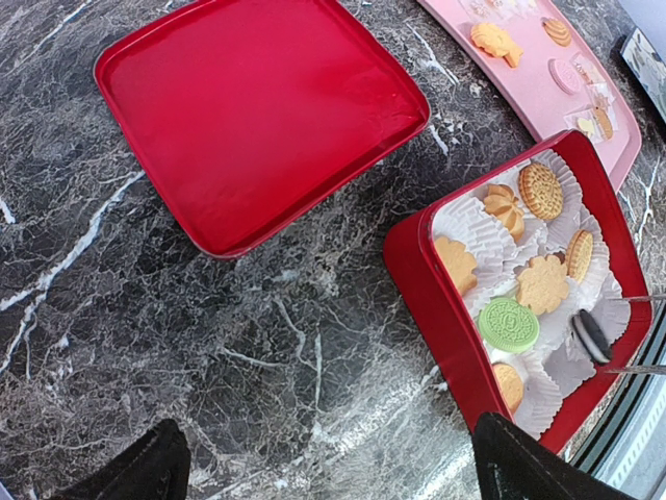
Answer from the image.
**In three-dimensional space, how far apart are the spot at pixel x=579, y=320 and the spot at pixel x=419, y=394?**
Around 13.9 cm

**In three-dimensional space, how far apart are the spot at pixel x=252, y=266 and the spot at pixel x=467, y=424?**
Around 17.9 cm

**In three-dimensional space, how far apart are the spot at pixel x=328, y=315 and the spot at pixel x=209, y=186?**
Around 10.6 cm

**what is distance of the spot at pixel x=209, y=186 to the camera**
Around 20.8 cm

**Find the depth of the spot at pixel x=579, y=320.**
Around 22.3 cm

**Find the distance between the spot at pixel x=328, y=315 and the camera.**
Around 21.4 cm

